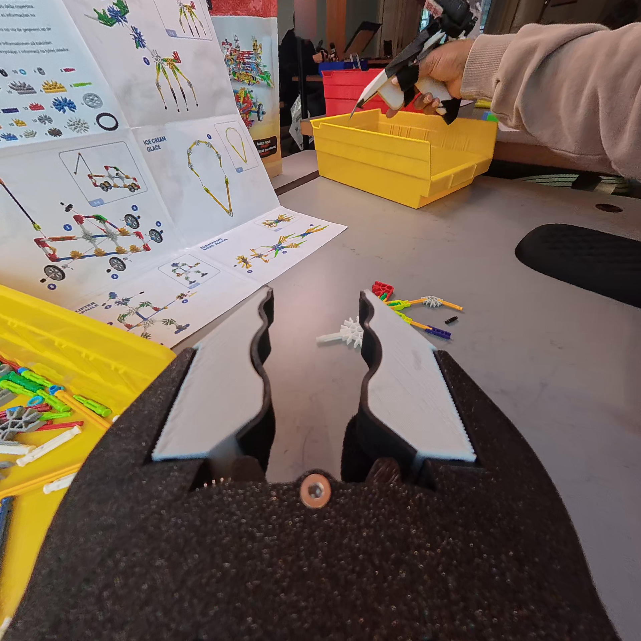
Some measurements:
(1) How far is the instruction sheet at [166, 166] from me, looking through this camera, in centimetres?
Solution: That's 34.4 centimetres.
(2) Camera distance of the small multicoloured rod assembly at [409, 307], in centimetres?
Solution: Around 29.0 centimetres.
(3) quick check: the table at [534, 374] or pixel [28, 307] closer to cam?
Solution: Pixel [28, 307] is closer.
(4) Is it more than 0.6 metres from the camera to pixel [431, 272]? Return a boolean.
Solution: false
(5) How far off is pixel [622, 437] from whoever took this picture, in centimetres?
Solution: Roughly 18.6 centimetres from the viewpoint.
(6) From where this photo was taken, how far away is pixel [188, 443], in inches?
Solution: The camera is 2.5 inches from pixel [188, 443].
